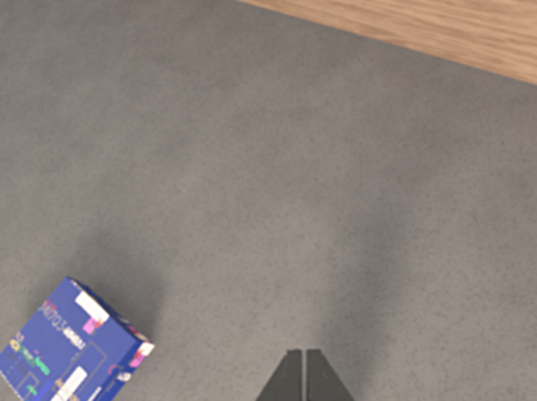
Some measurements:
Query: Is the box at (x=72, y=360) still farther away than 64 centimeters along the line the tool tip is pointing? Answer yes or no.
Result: no
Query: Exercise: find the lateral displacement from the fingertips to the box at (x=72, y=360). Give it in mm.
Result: 260 millimeters left
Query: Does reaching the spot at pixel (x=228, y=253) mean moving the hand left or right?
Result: left
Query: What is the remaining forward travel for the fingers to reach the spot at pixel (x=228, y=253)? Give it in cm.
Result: 38.8 centimeters
